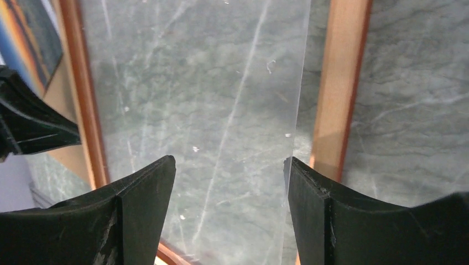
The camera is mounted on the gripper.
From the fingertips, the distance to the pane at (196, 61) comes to 0.100m.
